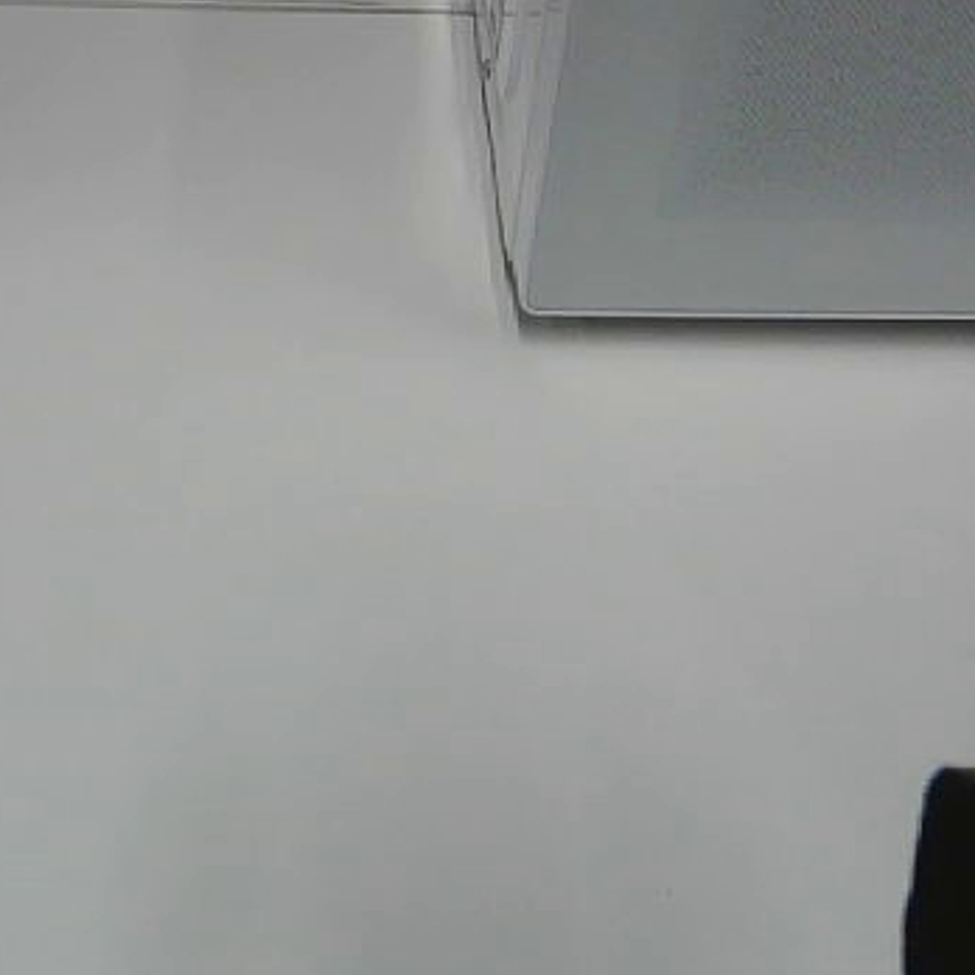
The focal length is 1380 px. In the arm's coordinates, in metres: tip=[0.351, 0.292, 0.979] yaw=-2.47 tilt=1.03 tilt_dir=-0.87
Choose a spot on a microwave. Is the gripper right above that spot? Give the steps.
Microwave: pixel (769, 110)
Spot straight below the gripper: below the picture
Gap right in the picture ≈ 0.137 m
Gap up in the picture ≈ 0.348 m
Picture right, in the arm's axes = (cos(yaw), sin(yaw)) = (cos(-2.47), sin(-2.47)) = (-0.783, -0.622)
Picture up, in the arm's axes = (-sin(yaw), cos(yaw)) = (0.622, -0.783)
Move = gap right × picture right + gap up × picture up = 0.137 × (-0.783, -0.622) + 0.348 × (0.622, -0.783) = (0.109, -0.358) m
Target = tip + move = (0.351, 0.292) + (0.109, -0.358) = (0.460, -0.066) m
Distance to move = √(0.109² + (-0.358)²) = 0.374 m
Lined up (within 0.02 m)? 0.374 ≥ 0.02, so no
